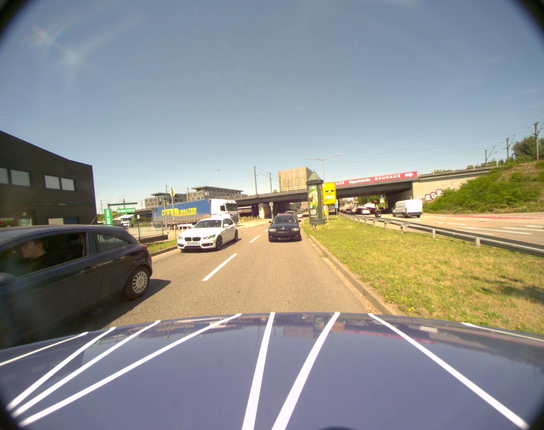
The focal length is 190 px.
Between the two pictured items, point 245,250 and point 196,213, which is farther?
point 196,213

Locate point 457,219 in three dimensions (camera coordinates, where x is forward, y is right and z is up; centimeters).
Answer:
(2165, 2086, -21)

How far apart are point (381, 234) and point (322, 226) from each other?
667 centimetres

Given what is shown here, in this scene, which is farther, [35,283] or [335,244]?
[335,244]

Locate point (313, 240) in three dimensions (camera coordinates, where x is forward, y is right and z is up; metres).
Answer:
(9.95, 2.11, -1.24)

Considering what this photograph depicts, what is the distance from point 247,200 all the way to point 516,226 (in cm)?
5215

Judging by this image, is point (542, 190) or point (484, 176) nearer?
point (542, 190)

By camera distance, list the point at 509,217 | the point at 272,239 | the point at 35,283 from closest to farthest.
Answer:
the point at 35,283 < the point at 272,239 < the point at 509,217

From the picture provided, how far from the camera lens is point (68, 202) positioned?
16.4 m

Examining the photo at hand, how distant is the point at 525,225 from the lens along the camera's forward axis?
14.1 m

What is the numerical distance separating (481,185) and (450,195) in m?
3.61

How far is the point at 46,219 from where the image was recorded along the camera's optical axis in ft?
48.0

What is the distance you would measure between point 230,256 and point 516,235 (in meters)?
14.8

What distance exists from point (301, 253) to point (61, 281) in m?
6.59

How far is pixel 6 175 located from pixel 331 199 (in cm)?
2959

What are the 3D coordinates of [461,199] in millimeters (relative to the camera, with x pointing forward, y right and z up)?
(27747, 27430, 2601)

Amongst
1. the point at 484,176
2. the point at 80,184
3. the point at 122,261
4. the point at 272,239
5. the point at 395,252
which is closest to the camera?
the point at 122,261

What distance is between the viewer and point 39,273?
2.48m

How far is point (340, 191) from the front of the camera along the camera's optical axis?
44846 mm

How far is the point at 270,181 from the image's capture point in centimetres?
6334

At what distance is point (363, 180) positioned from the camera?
4034 centimetres

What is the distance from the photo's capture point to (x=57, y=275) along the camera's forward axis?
259cm

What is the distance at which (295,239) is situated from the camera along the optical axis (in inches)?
388
